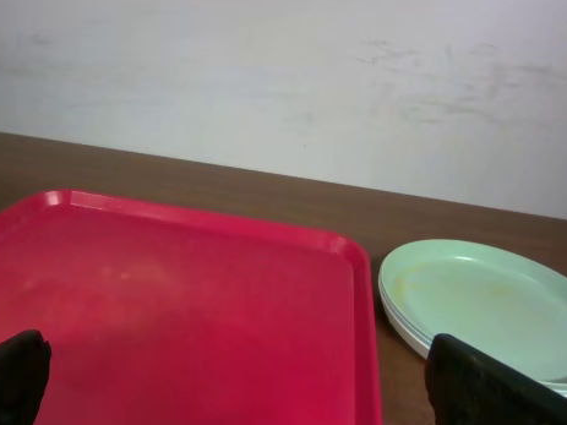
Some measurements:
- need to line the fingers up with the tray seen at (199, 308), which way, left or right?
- left
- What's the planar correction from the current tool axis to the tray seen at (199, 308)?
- 3.4 centimeters to the left, 16.1 centimeters down
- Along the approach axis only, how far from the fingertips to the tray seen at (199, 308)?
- 21.7 centimeters
